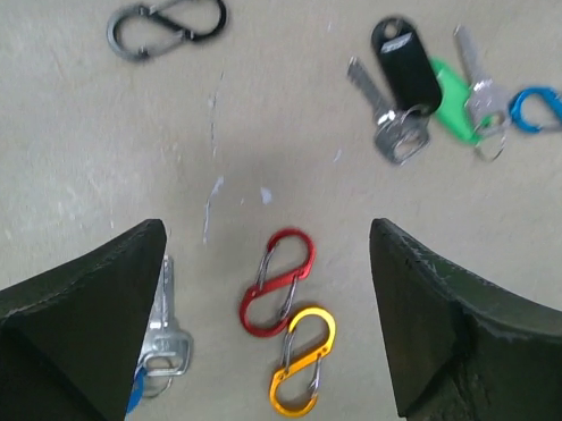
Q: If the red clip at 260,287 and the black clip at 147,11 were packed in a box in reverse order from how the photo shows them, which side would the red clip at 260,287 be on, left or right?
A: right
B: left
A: B
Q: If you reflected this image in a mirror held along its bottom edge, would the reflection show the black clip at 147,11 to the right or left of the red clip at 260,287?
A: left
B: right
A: A
